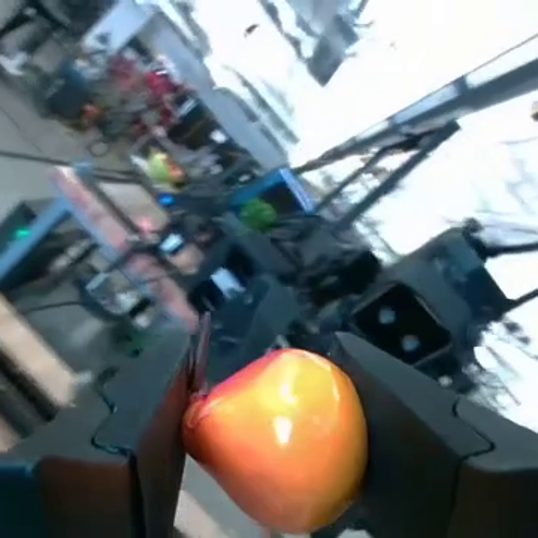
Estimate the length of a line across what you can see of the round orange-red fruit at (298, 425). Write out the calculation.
Physical size ≈ 2.9 cm
Opposite edges: (227, 493), (348, 379)
Apparent size = √((348 − 227)² + (493 − 379)²) = 166 px
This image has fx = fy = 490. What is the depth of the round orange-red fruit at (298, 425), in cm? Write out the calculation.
Depth = focal length × physical size ÷ apparent size = 490 × 2.9 ÷ 166 = 8.6 cm
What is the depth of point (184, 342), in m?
0.096
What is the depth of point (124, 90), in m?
5.445
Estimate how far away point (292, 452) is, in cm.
7.8
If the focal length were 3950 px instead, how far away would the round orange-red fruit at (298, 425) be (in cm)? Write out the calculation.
Depth = focal length × physical size ÷ apparent size = 3950 × 2.9 ÷ 166 = 69.0 cm
